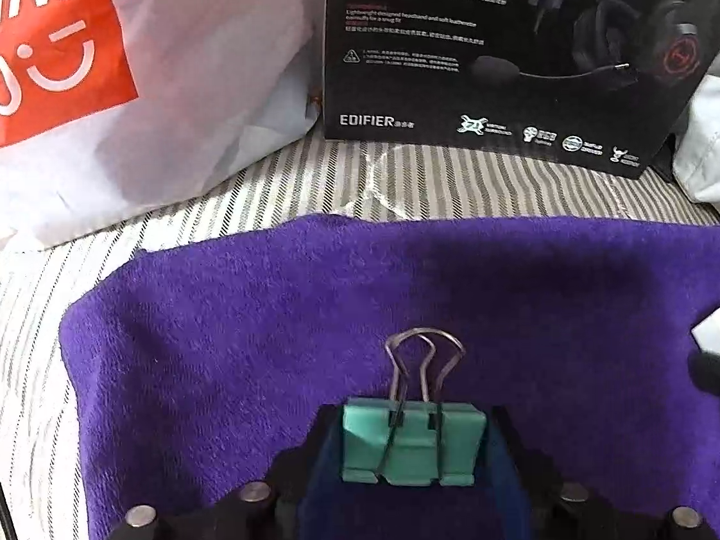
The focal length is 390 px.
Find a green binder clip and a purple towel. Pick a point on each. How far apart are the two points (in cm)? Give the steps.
Green binder clip: at (396, 440), depth: about 10.9 cm
Purple towel: at (203, 359), depth: about 11.5 cm
Difference in the image plane: about 6.7 cm
Depth difference = 11.5 - 10.9 = 0.6 cm
Total distance = sqrt(difference in the image plane^2 + depth difference^2) = sqrt(6.7^2 + 0.6^2) = 6.7 cm
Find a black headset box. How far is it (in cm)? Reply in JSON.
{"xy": [549, 14], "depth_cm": 13.4}
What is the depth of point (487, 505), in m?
0.116
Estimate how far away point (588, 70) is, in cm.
16.0
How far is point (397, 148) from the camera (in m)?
0.203
